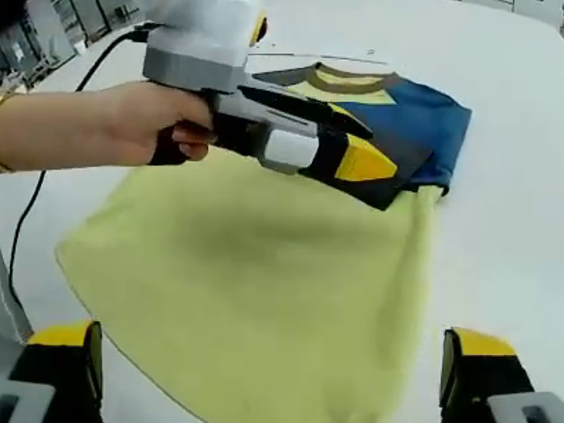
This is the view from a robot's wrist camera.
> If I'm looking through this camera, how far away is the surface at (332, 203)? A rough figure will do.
26cm.
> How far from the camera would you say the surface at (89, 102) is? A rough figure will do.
15cm.
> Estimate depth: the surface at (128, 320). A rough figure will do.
22cm.
